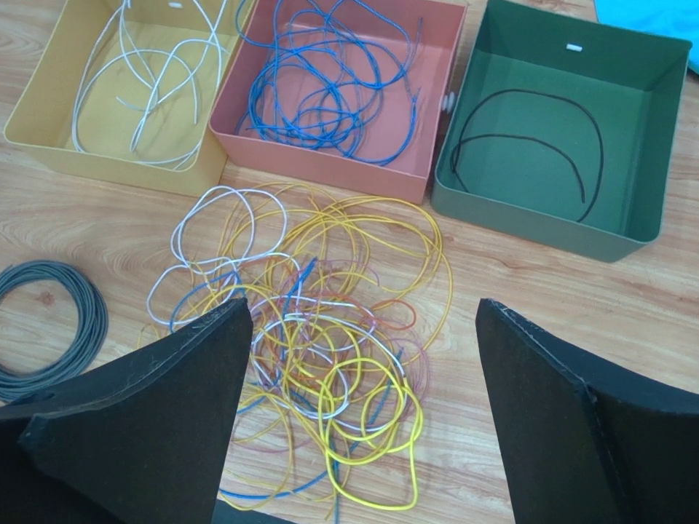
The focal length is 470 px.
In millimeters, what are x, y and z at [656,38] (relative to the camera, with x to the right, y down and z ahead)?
(271, -197, 401)

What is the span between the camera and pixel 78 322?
0.421 metres

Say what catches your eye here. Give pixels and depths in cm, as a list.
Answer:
- grey coil (93, 317): 41.5 cm
- bench (560, 317): 39.8 cm
- yellow tray (113, 171): 43.7 cm

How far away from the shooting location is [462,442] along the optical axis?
375 mm

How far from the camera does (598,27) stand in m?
0.409

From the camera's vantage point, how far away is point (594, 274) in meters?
0.407

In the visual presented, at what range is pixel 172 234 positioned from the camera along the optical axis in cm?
44.5

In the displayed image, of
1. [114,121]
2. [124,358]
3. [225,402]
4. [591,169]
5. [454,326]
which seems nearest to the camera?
[124,358]

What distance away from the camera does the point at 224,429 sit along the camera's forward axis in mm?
124

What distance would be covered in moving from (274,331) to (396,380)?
112mm

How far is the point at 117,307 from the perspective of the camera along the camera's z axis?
428mm

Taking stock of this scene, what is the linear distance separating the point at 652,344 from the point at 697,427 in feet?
1.331

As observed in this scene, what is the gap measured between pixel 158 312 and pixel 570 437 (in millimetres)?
402

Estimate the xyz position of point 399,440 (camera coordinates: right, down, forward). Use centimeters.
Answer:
(4.1, 14.5, 37.9)

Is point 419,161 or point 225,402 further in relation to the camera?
point 419,161

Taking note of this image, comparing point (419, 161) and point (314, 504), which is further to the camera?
point (419, 161)

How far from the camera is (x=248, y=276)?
1.403ft

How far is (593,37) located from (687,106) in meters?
0.126
